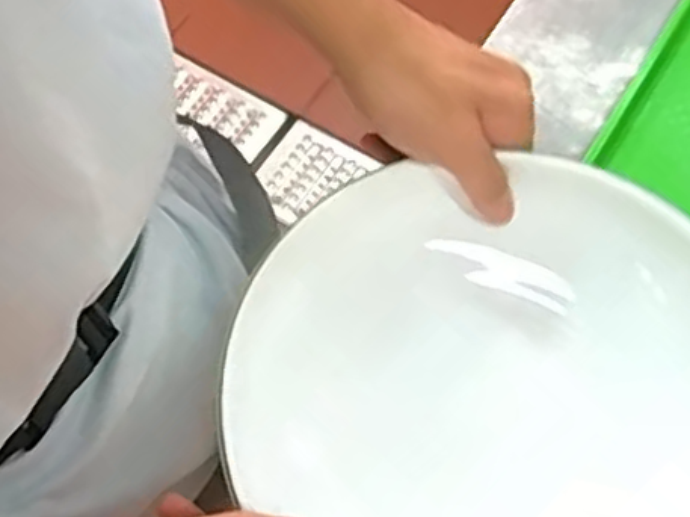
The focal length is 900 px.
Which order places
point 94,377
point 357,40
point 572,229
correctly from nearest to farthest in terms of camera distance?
point 94,377 < point 357,40 < point 572,229

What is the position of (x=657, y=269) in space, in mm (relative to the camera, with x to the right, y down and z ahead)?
(147, 6, 432)

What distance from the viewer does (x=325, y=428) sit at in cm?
45.2

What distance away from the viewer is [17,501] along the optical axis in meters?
0.326

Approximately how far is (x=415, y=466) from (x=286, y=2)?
0.231 meters

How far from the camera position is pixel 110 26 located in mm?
320

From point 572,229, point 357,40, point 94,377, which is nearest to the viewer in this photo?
point 94,377

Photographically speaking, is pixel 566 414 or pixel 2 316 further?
pixel 566 414

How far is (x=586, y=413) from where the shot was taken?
1.436 feet

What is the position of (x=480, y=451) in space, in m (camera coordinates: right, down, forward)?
(0.067, 0.096, 0.446)

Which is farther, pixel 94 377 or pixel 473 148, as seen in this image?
pixel 473 148

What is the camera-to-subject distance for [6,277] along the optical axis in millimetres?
268

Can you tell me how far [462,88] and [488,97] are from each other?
13mm

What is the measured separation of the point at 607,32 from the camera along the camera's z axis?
700 millimetres

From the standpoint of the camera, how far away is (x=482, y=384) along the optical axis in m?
0.457

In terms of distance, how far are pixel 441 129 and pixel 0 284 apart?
0.219 m

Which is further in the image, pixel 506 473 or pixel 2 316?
pixel 506 473

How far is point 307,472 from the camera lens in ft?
1.449

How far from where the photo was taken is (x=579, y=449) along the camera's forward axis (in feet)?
1.420

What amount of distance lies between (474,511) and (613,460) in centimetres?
7.0

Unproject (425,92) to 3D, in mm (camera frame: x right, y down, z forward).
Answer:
(36, -74, 412)

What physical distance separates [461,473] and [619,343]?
0.099 meters

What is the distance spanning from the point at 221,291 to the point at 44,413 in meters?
0.126
